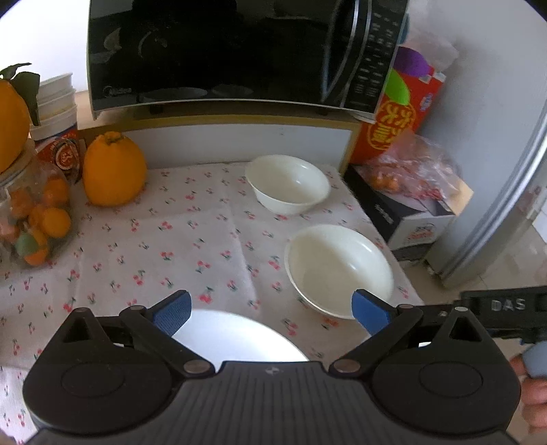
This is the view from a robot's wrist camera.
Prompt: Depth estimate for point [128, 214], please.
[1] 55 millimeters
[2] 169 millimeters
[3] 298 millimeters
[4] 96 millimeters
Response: 3

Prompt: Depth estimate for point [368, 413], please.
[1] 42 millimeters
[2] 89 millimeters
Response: 1

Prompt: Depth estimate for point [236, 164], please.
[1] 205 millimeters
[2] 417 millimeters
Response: 2

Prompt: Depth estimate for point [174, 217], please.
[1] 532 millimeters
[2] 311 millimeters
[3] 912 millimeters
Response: 2

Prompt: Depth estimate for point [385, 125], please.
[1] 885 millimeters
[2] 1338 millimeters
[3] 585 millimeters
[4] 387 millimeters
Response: 3

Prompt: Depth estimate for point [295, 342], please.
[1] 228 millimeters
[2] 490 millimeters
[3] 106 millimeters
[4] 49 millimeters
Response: 1

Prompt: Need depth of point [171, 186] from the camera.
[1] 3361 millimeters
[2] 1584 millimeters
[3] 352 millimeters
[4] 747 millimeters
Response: 3

